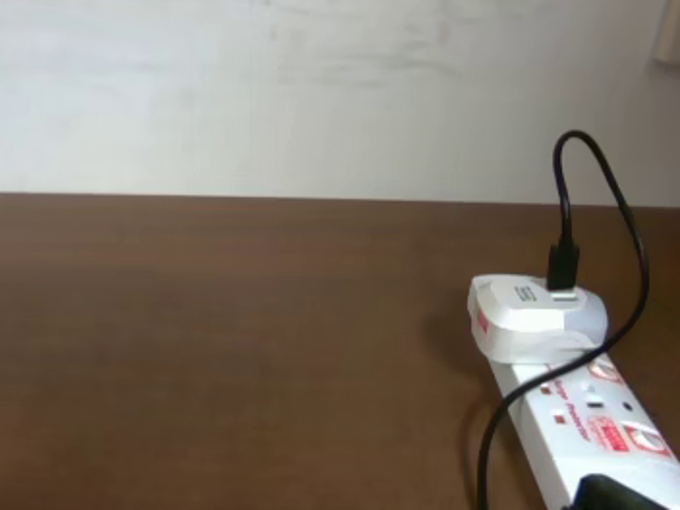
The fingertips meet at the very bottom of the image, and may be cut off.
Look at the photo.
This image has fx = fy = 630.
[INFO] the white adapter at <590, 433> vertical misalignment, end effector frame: down by 130 mm
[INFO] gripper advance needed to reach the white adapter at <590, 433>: 176 mm
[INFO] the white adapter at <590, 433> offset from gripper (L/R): right by 156 mm
